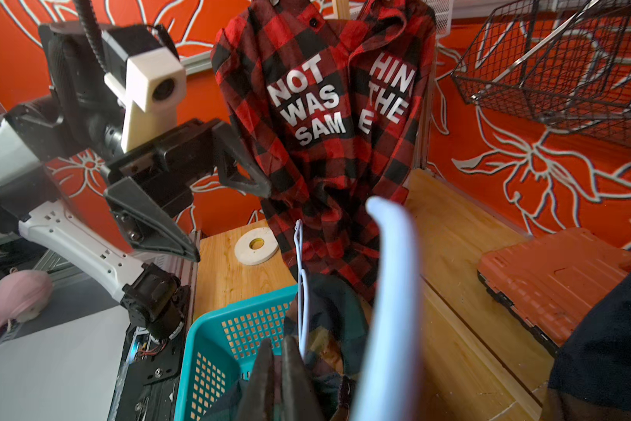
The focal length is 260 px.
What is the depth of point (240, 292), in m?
0.59
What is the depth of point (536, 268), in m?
0.41
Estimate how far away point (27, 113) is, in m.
0.28
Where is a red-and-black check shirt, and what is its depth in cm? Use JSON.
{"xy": [322, 83], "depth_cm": 43.2}
